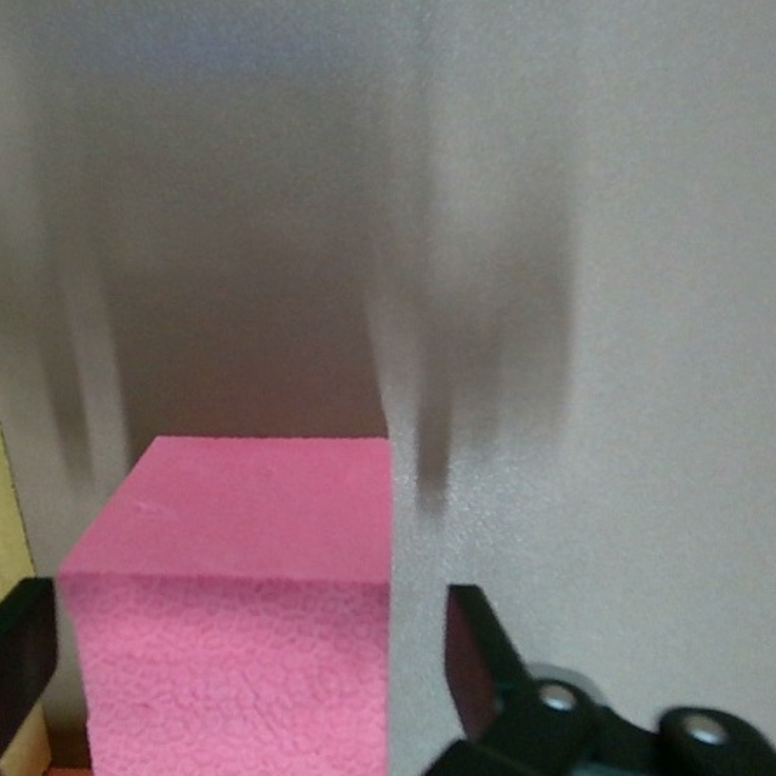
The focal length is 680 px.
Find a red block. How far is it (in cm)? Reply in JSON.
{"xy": [239, 639], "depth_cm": 11.8}
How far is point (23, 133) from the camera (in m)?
0.155
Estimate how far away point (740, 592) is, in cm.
17.1
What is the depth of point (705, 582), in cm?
17.1
